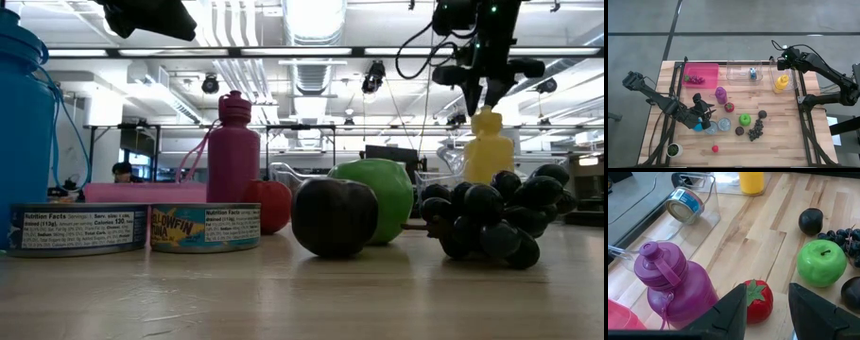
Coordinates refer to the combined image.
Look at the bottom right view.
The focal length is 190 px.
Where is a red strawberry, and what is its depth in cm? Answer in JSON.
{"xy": [757, 300], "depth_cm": 27.4}
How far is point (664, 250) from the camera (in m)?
0.179
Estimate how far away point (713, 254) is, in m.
0.423
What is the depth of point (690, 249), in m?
0.440
